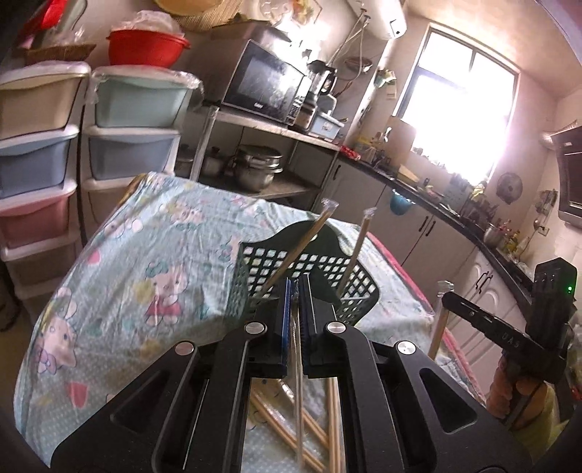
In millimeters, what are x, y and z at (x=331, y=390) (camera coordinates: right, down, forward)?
(54, 205, 234)

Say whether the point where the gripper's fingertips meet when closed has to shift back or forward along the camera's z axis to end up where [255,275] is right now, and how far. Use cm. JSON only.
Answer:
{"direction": "forward", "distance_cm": 14.7}

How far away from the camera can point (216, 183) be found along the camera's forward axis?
1.009m

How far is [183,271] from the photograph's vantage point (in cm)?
32.2

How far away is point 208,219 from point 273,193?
2.522 ft

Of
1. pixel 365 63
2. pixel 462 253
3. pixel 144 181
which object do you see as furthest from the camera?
pixel 365 63

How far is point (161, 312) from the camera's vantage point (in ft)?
0.803

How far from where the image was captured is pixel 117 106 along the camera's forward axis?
0.390 meters

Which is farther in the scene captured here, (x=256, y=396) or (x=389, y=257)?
(x=389, y=257)

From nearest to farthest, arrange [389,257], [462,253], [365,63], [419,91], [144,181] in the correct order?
[144,181] < [389,257] < [462,253] < [365,63] < [419,91]

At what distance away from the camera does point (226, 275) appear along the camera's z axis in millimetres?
356

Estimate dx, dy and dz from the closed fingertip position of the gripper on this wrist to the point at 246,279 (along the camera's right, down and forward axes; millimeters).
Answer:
(-41, 9, 75)

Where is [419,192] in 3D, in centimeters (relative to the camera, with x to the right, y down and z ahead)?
(96.9, -30.0, 147.4)

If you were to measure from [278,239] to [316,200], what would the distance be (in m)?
1.529

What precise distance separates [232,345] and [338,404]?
0.246 metres

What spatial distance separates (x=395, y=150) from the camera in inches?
70.80

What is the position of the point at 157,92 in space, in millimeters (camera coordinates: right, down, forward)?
(-366, -386, 451)

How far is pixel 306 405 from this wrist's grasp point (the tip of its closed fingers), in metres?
0.190

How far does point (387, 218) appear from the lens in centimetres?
151.3

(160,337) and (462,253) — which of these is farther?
(462,253)

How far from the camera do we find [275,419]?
18.0 cm

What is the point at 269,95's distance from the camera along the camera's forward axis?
78.9 centimetres

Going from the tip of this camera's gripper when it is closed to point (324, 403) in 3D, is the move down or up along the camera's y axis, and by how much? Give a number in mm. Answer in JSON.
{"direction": "down", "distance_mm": 178}

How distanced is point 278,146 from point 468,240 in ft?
5.161

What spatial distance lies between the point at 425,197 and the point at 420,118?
0.942 m

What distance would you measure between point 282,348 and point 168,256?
33.0cm

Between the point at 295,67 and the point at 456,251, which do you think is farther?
the point at 456,251
